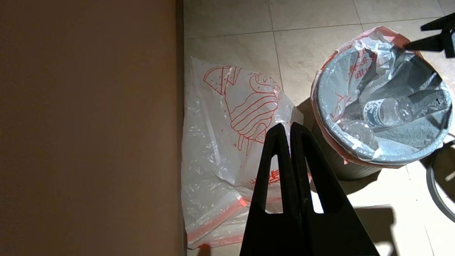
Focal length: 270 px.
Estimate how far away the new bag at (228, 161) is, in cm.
63.5
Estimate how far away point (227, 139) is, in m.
0.648
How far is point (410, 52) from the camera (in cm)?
52.9
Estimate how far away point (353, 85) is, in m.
0.560
